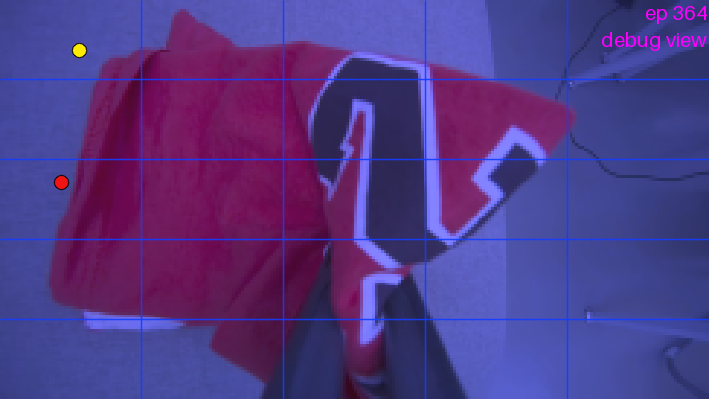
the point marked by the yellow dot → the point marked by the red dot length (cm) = 8.4
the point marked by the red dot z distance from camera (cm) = 15.5
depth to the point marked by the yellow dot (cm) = 16.2
